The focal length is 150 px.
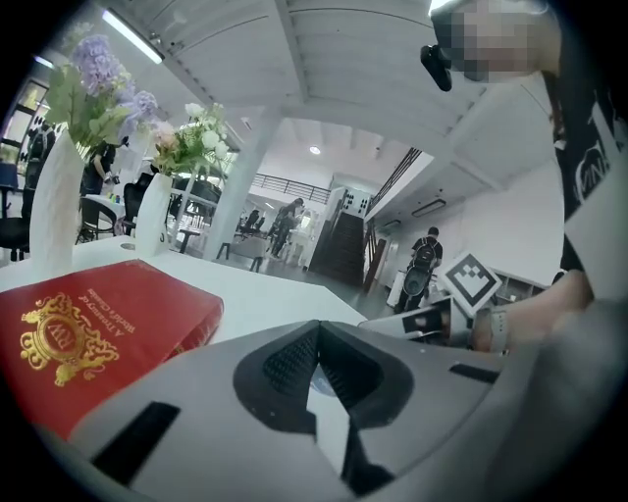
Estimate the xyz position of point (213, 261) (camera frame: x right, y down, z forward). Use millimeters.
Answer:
(-1064, 119, 1360)

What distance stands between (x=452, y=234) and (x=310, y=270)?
3.26 metres

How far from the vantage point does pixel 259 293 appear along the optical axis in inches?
14.65

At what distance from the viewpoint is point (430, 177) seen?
198.1 centimetres

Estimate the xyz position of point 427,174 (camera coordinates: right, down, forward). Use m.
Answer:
(1.819, -1.244, 1.936)

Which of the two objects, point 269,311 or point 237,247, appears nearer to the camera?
point 269,311

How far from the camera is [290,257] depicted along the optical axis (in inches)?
141.70

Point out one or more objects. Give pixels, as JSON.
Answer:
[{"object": "red book", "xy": [88, 328]}]

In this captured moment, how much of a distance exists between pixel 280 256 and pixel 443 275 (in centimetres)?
363.5

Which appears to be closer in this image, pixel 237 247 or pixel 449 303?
pixel 449 303

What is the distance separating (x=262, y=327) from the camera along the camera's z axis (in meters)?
0.23

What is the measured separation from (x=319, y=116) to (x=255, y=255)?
6.637ft

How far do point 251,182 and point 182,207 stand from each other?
916mm

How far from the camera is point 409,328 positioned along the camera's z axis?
0.497 feet

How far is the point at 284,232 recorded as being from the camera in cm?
336.3

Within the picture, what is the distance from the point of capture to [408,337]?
0.15 m

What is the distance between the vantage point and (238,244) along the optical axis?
1687mm

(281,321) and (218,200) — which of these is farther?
(218,200)
